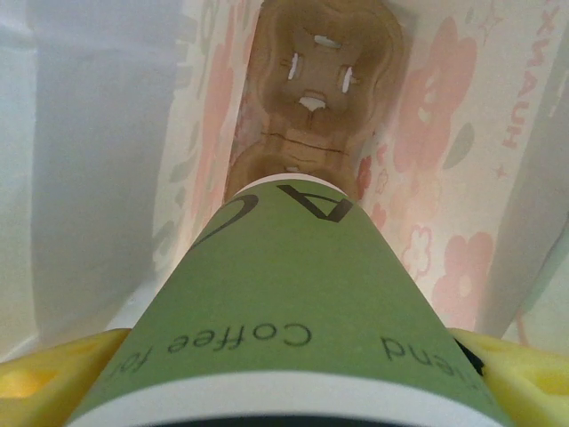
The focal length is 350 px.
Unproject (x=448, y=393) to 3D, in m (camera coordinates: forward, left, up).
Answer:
(0.049, -0.024, -0.025)

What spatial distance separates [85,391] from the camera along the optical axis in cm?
6.7

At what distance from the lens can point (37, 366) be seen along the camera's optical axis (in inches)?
2.79

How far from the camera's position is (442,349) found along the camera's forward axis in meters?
0.060

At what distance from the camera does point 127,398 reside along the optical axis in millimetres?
48

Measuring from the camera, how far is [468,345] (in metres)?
0.077

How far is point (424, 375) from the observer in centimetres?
5.1

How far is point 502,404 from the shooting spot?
0.063 metres

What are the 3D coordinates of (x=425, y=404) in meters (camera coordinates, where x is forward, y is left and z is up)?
(0.046, -0.019, -0.025)

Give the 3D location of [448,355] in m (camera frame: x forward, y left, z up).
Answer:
(0.059, -0.029, -0.024)

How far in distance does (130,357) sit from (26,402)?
0.020 m

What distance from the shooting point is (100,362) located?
2.88 inches

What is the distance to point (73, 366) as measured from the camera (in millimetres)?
70
